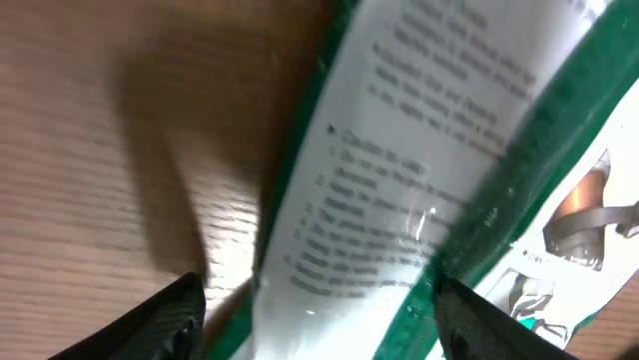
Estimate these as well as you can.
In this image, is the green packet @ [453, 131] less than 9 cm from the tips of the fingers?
Yes.
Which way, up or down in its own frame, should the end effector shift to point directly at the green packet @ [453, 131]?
Up.
